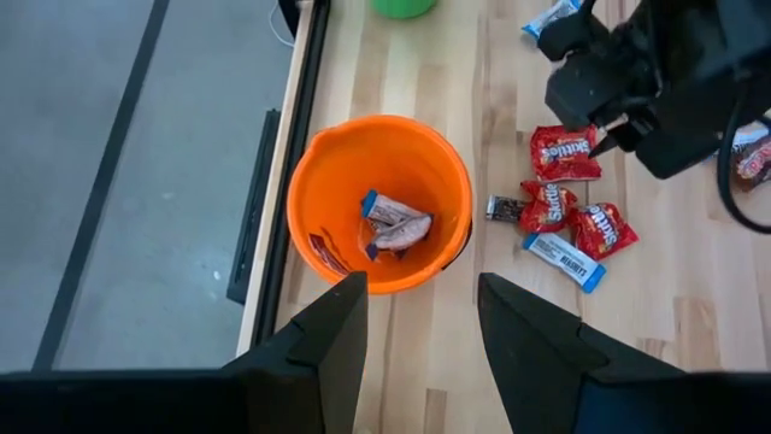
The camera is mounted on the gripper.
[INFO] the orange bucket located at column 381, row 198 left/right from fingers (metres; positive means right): -0.02
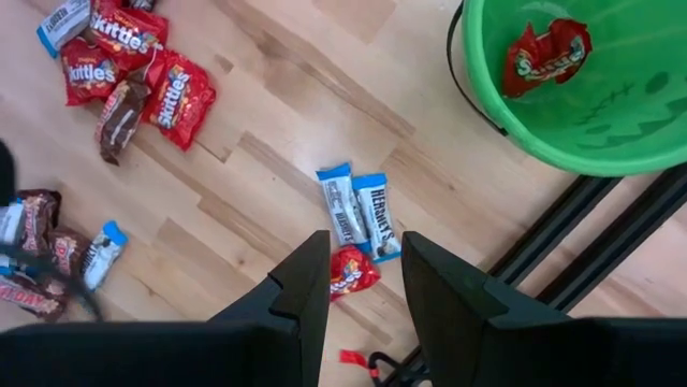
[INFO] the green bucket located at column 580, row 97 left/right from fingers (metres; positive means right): 0.19
